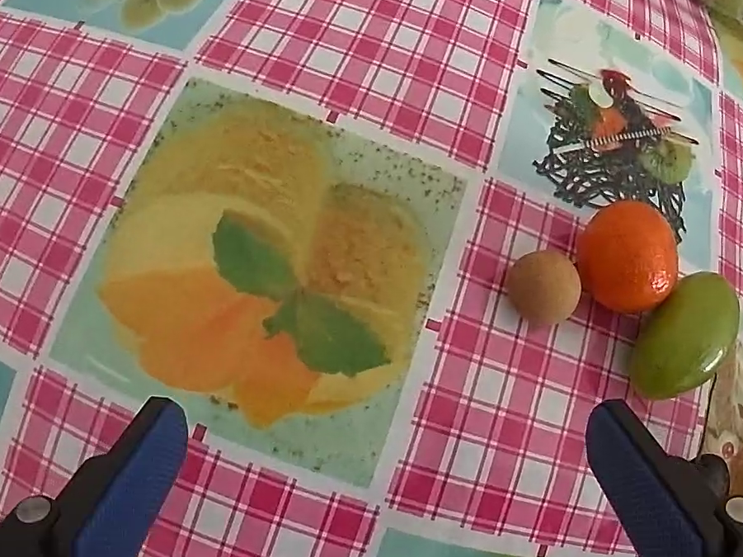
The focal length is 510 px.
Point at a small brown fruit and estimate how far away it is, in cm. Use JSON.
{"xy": [543, 289], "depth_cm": 15.7}
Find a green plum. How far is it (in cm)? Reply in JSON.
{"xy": [685, 337], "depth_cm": 15.2}
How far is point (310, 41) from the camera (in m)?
0.19
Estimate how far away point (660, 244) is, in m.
0.16
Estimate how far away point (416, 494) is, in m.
0.15
